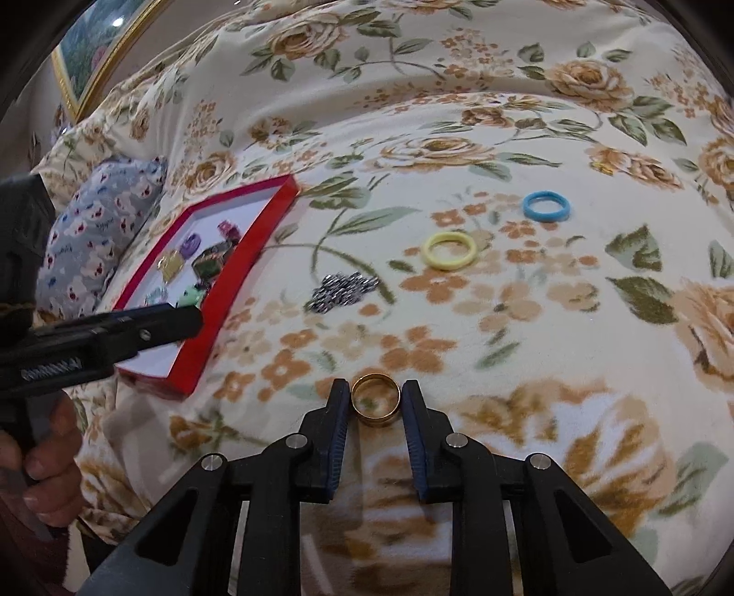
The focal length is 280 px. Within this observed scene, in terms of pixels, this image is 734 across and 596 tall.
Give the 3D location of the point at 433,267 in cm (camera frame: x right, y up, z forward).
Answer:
(4.1, 3.1, 18.6)

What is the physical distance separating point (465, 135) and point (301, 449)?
39.6 cm

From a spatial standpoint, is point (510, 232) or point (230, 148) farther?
point (230, 148)

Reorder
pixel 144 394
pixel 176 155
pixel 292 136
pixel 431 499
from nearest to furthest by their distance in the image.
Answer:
1. pixel 431 499
2. pixel 144 394
3. pixel 292 136
4. pixel 176 155

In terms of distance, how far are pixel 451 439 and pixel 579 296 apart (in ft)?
0.394

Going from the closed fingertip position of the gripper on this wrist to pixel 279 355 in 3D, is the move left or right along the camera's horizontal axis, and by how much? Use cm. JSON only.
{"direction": "left", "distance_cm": 5.8}

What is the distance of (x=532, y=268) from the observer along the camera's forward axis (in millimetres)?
157

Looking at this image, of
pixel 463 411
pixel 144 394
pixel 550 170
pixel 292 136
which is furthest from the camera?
pixel 292 136

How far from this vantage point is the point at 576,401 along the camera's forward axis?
0.095 metres

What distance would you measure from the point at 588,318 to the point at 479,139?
0.291m

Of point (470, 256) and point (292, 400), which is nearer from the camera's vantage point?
point (292, 400)

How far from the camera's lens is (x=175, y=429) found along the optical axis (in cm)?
13.2

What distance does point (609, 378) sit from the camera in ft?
0.312

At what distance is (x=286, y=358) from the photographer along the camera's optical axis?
15.9 centimetres

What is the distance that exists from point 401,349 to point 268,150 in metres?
0.570

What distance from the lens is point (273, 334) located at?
0.589ft

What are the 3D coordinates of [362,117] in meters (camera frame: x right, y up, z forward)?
(-0.019, 0.387, 0.456)

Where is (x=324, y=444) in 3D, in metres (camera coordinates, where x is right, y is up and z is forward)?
(-0.015, -0.040, 0.079)

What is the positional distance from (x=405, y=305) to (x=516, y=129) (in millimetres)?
348

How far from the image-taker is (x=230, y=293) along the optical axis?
0.224 metres

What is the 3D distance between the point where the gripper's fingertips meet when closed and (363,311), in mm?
59

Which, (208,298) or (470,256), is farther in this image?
(208,298)

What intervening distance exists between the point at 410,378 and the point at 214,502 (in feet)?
0.325

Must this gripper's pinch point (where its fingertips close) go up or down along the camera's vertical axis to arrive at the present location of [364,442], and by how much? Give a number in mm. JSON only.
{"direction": "down", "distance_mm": 19}

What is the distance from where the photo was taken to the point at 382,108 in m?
0.447

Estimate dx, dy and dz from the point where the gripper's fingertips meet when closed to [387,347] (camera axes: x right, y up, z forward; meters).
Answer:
(0.007, 0.019, 0.018)

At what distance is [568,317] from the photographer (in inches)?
4.96
